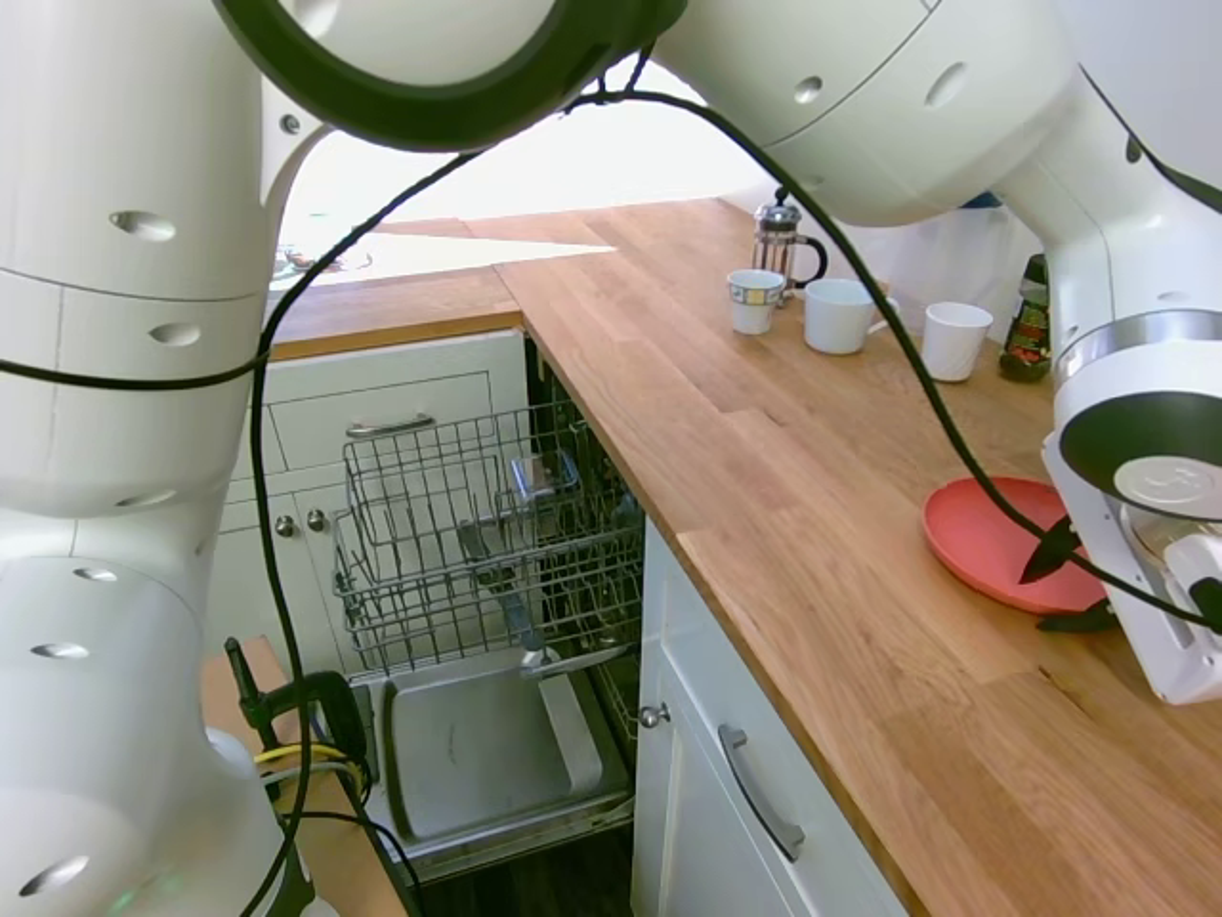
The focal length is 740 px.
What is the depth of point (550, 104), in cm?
18.4
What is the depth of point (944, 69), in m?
0.225
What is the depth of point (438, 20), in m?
0.154
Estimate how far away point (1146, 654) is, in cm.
48.0
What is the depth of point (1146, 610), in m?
0.477
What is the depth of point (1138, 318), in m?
0.357
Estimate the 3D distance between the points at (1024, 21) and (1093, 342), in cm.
20.0
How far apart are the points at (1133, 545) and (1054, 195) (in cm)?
24.9
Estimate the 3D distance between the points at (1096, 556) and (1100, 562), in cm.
0.5
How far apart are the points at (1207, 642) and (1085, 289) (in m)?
0.220
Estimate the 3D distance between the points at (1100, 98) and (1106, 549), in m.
0.306
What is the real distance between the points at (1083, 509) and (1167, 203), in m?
0.229
